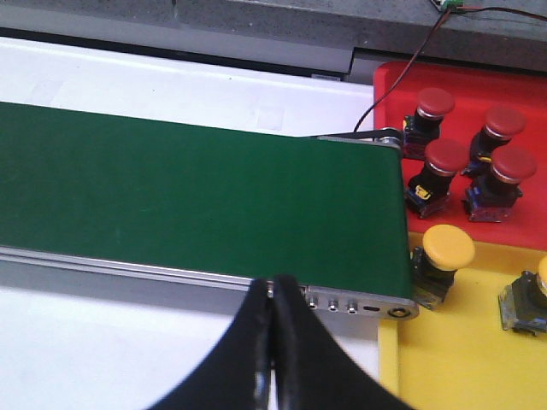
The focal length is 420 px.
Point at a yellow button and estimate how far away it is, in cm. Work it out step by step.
Location: (449, 247)
Opposite edges: (423, 247), (473, 247)
Size in pixels = 473 - 423 = 50 px
Real size ≈ 3.6 cm
Distance = focal length × real size / size in pixels = 420 × 3.6 / 50 = 30.2 cm
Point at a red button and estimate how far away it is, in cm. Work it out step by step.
Location: (436, 102)
Opposite edges: (418, 102), (454, 102)
Size in pixels = 454 - 418 = 36 px
Real size ≈ 3.4 cm
Distance = focal length × real size / size in pixels = 420 × 3.4 / 36 = 39.7 cm
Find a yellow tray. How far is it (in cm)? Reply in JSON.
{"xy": [450, 358], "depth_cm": 34.0}
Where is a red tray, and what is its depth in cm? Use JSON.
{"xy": [475, 89], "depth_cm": 53.1}
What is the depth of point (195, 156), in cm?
37.0
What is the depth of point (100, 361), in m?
0.330
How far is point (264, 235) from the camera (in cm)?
32.4
